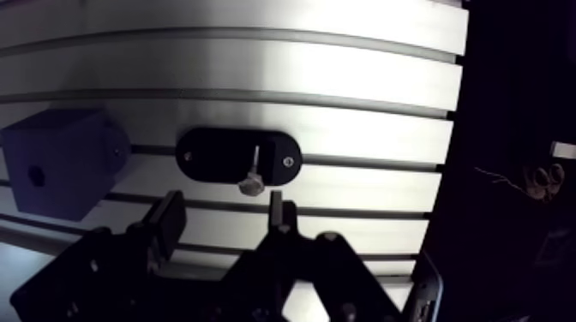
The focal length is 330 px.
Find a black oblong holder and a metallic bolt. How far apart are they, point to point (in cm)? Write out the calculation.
Black oblong holder: at (214, 150), depth ~ 25.8 cm
Metallic bolt: at (289, 160), depth ~ 26.2 cm
Offset in the image plane ~ 6.0 cm
Depth offset = 26.2 - 25.8 = 0.4 cm
Distance = sqrt(offset in the image plane**2 + depth offset**2) = sqrt(6.0**2 + 0.4**2) = 6.0 cm
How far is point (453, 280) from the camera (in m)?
1.576
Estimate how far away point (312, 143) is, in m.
0.267
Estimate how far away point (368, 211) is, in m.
0.300
